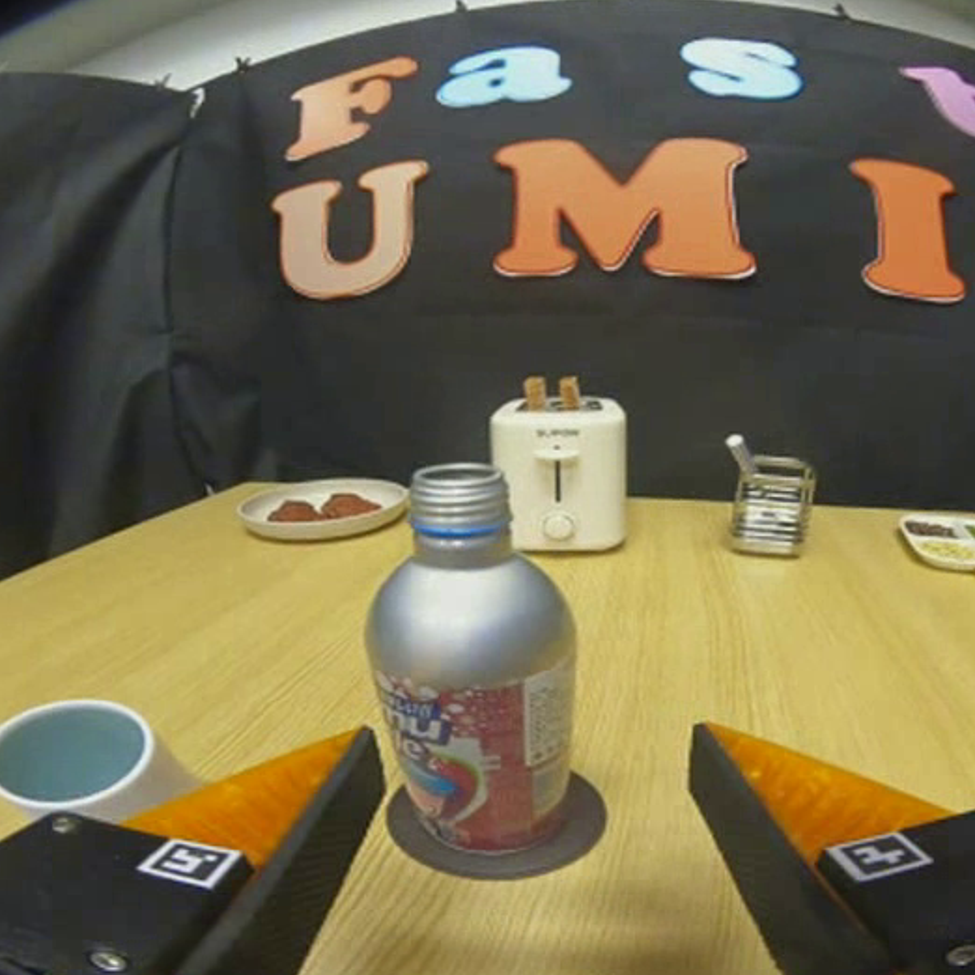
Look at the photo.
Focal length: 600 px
Listing the cup and the bottle @ 471,624 by position from left to right, someone accidentally reversed the order. Which ended up last, the bottle @ 471,624 or the cup? Format: JSON -> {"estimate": "the cup"}
Which image half, left or right, should the arm drop a lid in so it is on the other side from the cup? Format: JSON -> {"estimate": "right"}
